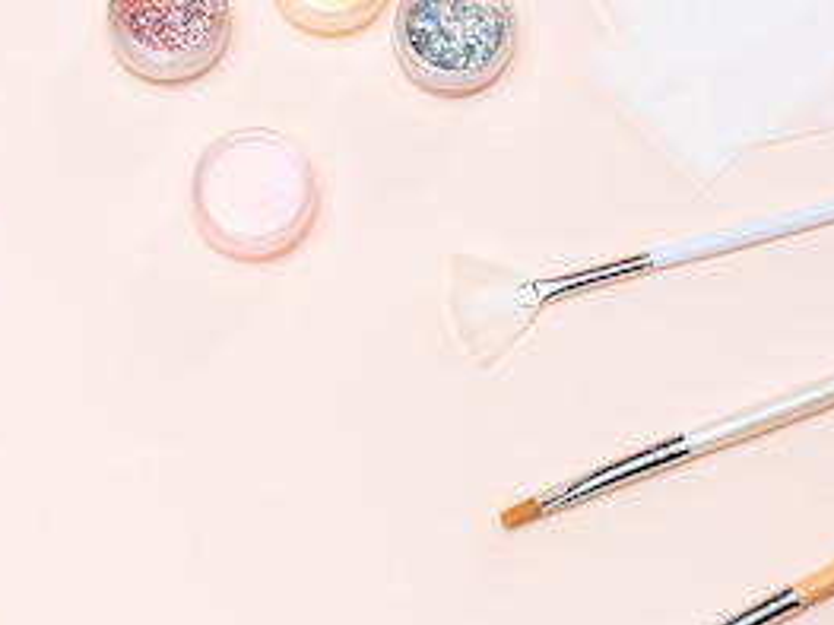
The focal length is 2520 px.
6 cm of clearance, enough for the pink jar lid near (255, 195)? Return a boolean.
true
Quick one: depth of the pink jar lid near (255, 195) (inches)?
22.4 in
